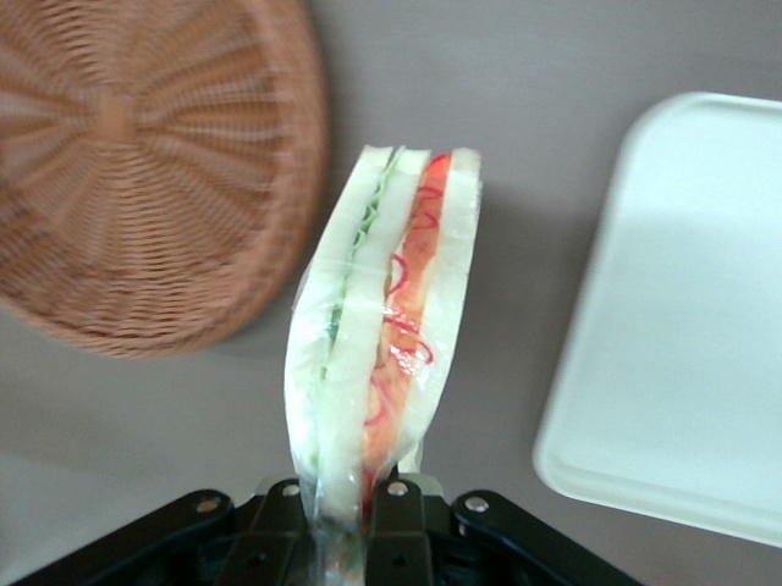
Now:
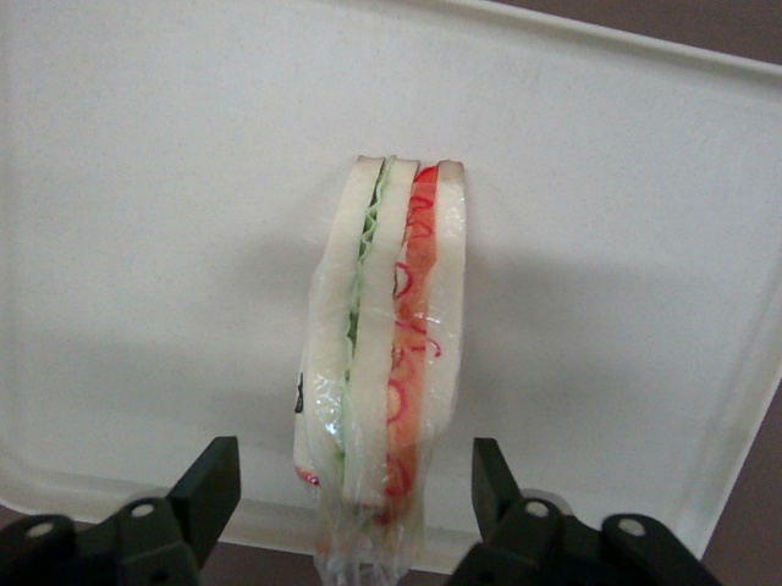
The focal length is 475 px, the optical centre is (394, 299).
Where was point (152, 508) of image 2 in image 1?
on the gripper
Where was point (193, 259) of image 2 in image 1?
[744, 328]
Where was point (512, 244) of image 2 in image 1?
out of view
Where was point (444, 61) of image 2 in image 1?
out of view
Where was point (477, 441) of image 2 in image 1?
on the gripper
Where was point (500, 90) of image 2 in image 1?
out of view
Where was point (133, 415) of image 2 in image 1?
[656, 434]
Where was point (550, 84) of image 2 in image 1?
out of view
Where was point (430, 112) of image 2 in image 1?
out of view
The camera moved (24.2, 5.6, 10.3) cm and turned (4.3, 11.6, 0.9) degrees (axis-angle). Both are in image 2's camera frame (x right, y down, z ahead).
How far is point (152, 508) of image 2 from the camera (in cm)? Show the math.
Match in image 1: it moves with the camera, so can't triangulate
Depth by eye ≈ 11.0 cm
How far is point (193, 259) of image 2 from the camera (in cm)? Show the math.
Match in image 1: (744, 328)
Lens distortion: small
Corrected for the turn = (744, 328) rotated by (-4.3, -11.6, -0.9) degrees = (616, 355)
Parallax in x = 616 − 193 = 423 px
Pixels from centre = 616 − 394 = 222 px
Depth = (focal length × move right − pixels from centre × move ahead) ÷ parallax = (475 × 24.2 − 222 × 10.3) ÷ 423 = (11495 − 2286.6) ÷ 423 = 9208.4 ÷ 423 = 21.8 cm
